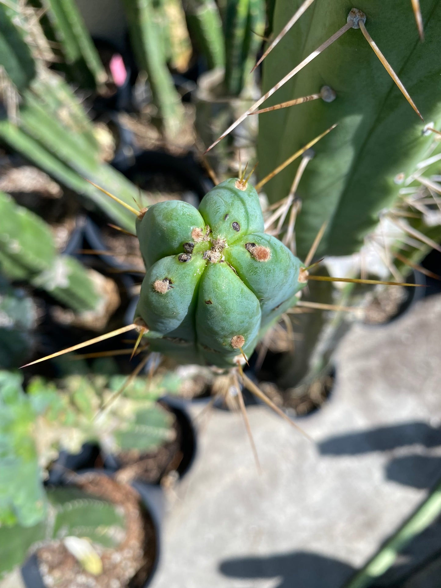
the black plastic nursery pot at [178, 448] - width:
13.0 centimeters.
